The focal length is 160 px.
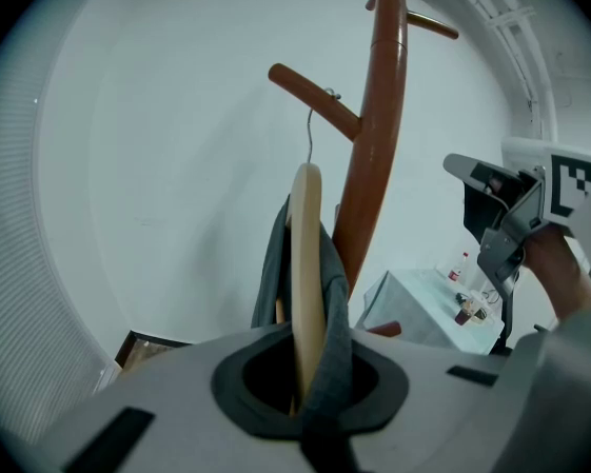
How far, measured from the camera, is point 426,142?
1.800 feet

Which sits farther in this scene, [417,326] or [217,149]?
[417,326]

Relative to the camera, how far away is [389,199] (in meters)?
0.63

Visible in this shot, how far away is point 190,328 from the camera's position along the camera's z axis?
66.8 cm

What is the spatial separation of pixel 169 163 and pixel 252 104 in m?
0.33

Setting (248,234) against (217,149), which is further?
(248,234)

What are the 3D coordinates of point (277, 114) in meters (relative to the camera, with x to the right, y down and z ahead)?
(-0.061, -0.392, 0.442)

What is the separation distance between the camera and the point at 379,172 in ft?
0.31

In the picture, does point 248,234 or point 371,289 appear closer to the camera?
point 248,234

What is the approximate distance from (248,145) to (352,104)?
39.4cm

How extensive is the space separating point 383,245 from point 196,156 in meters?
0.86

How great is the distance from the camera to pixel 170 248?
52.5 centimetres

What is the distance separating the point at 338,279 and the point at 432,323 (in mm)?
797

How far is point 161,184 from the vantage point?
17.58 inches

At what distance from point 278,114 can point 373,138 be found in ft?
1.62

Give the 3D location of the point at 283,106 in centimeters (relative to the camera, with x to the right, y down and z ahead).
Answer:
(-4.2, -41.8, 43.5)

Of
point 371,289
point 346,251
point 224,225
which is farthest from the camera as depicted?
point 371,289

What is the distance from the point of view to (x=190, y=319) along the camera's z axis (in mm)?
650

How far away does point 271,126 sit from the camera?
1.490ft

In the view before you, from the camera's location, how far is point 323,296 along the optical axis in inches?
3.58

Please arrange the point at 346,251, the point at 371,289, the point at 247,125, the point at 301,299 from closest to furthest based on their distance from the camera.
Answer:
1. the point at 301,299
2. the point at 346,251
3. the point at 247,125
4. the point at 371,289

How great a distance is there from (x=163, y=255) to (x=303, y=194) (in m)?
0.68

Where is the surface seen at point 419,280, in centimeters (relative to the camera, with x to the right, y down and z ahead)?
(73.8, 25.7, 76.6)
